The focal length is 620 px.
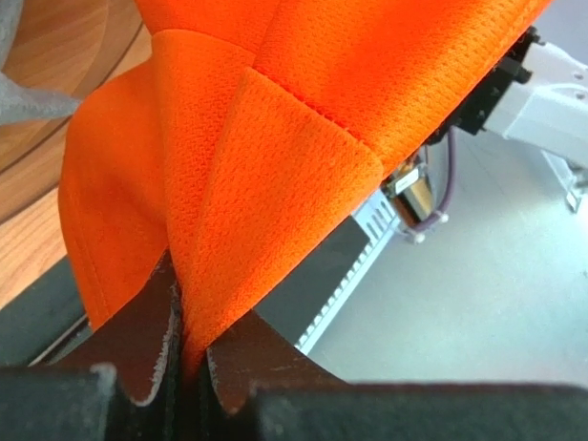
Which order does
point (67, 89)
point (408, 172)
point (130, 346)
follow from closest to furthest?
1. point (130, 346)
2. point (67, 89)
3. point (408, 172)

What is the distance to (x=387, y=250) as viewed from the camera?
55.4cm

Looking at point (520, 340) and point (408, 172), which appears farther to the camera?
point (520, 340)

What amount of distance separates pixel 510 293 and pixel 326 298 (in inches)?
10.01

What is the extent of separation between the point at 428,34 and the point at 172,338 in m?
0.055

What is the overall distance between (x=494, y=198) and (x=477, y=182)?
1.17 inches

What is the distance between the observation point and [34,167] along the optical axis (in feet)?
0.837

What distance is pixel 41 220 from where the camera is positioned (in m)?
0.354

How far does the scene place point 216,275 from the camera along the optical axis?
0.100m

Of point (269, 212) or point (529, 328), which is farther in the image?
point (529, 328)

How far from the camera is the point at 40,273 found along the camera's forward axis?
0.347 meters

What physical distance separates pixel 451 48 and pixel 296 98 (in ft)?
0.073

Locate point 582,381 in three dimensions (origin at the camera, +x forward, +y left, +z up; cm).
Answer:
(71.6, -29.7, -16.7)

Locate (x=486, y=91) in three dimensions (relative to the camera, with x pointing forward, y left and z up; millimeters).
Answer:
(449, -131, 90)

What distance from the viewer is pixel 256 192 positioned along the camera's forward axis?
96mm

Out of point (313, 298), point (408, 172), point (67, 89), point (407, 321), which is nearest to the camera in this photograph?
point (67, 89)

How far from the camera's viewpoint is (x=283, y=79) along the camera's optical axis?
9.4 cm

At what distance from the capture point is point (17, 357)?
33.1 centimetres

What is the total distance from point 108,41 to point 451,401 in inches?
16.35

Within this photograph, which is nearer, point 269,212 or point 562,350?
point 269,212

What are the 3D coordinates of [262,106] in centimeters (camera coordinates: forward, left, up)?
(9.4, 0.5, 1.7)

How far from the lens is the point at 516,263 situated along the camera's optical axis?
2.247 feet
